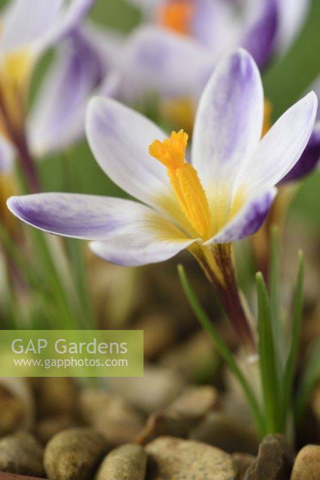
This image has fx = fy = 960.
Does the green leaf @ [223, 351] or the spot at [51, 109] sit farther from the camera?

The spot at [51, 109].

Estimate depth: the grass-like leaf @ [294, 338].

7.0 in.

Guess how far the flower petal @ [104, 224] is from the lens.

6.4 in.

Is the spot at [39, 316] nearer the camera than the spot at [307, 123], or is it the reverse?

The spot at [307, 123].

Please tell me the depth of the spot at [175, 163] as seen from the camera.

6.4 in.

